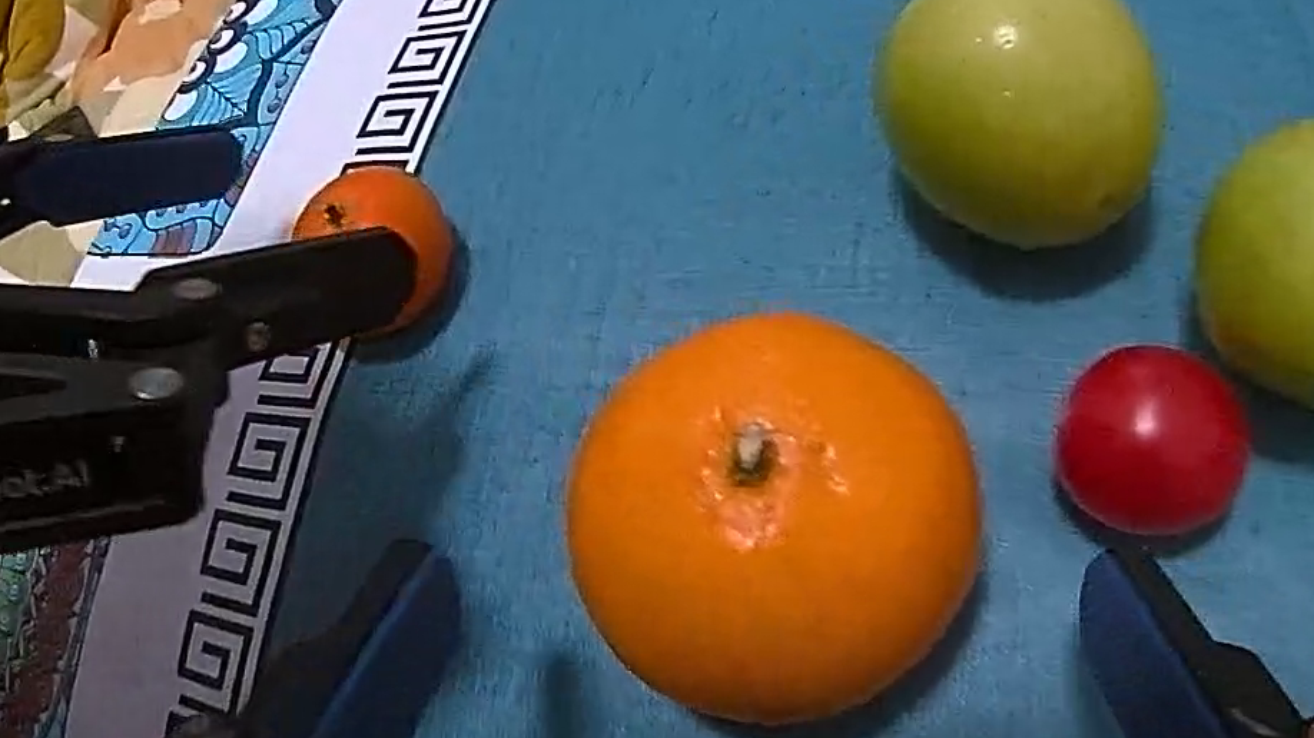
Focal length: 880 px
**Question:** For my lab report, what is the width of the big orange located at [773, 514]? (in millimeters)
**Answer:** roughly 58 millimeters

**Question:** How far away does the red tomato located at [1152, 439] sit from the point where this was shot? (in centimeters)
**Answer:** roughly 12.5 centimeters

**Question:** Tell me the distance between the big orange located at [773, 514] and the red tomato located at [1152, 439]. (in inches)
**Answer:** roughly 2.4 inches

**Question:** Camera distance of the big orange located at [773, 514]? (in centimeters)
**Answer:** roughly 10.7 centimeters

